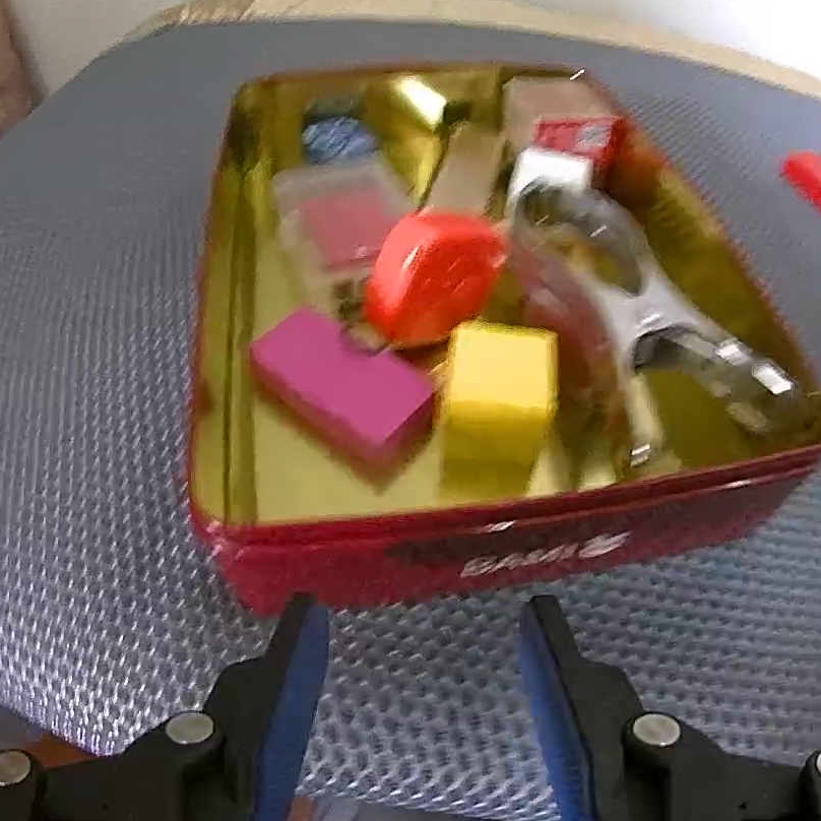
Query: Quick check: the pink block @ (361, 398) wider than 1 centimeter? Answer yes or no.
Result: yes
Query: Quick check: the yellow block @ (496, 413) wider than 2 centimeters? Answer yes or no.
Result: yes
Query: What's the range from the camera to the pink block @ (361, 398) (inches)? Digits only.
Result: 7.5
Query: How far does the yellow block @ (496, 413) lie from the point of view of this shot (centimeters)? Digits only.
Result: 17.5
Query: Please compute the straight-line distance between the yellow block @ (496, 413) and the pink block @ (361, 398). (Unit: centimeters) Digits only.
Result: 4.3
